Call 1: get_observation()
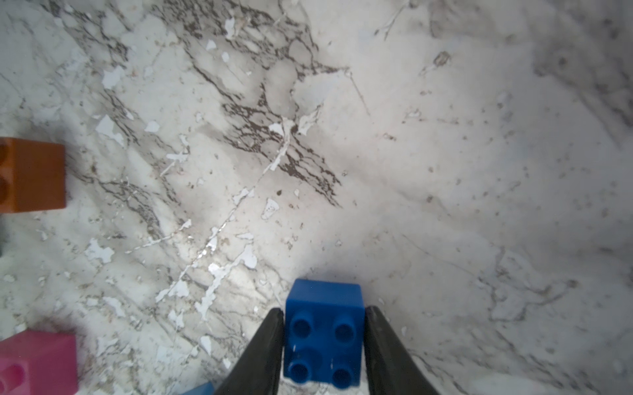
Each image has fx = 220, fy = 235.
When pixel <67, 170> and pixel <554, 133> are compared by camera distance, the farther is pixel <67, 170>.
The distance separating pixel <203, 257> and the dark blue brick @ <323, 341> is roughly 7 cm.
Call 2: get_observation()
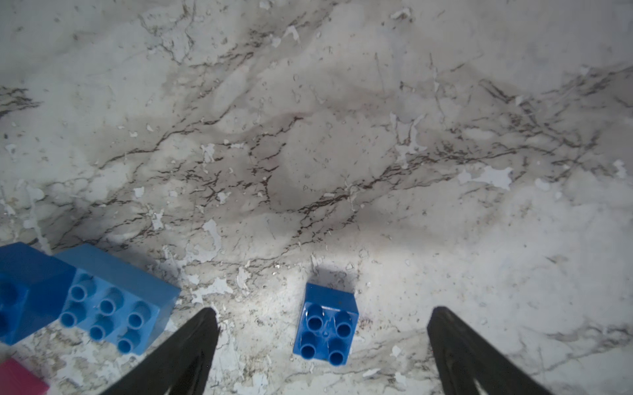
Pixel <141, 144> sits 13 cm from the camera.
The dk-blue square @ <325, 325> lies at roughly 12 cm from the camera.
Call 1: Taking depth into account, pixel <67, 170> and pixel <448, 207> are 19 cm apart.
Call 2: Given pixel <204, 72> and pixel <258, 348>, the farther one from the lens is pixel <258, 348>.
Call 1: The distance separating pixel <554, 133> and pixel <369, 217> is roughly 8 cm.
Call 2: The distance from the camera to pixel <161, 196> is 13 cm.
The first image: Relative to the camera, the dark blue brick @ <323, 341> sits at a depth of 8 cm.
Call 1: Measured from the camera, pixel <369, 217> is 10 cm away.
